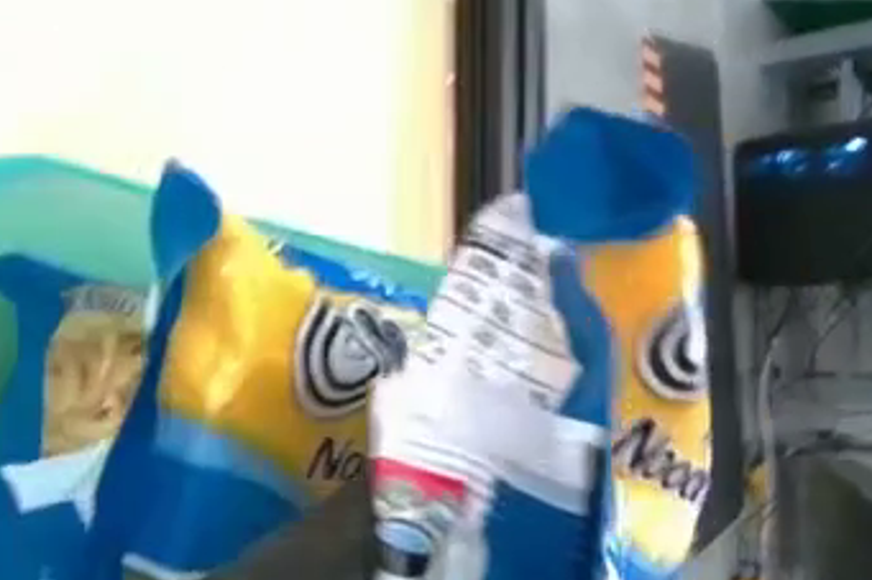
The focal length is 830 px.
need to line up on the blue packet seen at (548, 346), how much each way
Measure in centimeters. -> 0.6 to the left, 2.4 up
